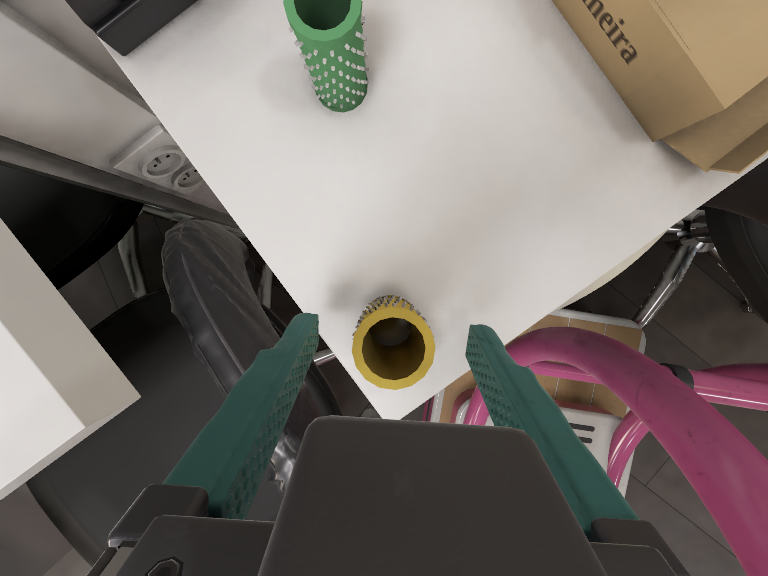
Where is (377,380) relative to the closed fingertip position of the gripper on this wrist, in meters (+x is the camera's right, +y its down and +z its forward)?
(-0.007, 0.015, -0.025)

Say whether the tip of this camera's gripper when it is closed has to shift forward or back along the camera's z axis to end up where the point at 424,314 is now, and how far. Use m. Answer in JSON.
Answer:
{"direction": "forward", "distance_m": 0.036}

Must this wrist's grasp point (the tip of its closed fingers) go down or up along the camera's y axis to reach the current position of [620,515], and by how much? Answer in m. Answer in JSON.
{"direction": "down", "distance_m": 0.025}

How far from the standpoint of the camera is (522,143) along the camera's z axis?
198mm

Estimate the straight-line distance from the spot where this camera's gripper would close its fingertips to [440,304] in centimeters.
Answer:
4.8

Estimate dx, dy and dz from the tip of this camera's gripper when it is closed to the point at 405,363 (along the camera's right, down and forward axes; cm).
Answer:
(0.6, 1.2, -0.6)

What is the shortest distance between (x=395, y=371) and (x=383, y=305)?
0.030m

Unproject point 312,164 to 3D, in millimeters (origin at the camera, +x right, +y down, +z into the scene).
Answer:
(-40, -70, 198)

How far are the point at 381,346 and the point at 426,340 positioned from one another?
6.1 cm

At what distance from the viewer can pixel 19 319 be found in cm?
21.2

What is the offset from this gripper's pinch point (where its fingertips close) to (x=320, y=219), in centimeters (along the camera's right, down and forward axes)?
(-4.1, -6.1, 3.3)

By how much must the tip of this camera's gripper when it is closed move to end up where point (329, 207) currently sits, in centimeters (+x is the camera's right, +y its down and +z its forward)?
(-3.5, -6.8, 3.2)

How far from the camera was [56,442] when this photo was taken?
206 millimetres

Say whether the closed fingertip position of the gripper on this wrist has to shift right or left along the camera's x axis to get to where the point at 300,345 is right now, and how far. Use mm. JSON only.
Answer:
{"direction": "left", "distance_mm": 36}

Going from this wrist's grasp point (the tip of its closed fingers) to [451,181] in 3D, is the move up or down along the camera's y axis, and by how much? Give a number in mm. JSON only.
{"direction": "up", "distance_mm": 83}

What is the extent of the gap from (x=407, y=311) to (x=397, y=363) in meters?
0.036

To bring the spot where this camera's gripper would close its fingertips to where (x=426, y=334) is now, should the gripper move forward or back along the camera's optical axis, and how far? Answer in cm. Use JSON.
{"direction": "back", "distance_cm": 2.6}

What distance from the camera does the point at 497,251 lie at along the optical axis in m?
0.201

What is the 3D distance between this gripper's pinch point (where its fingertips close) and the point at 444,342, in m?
0.049

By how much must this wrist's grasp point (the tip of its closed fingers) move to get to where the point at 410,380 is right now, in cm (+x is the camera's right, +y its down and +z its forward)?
(0.6, 1.5, -2.5)
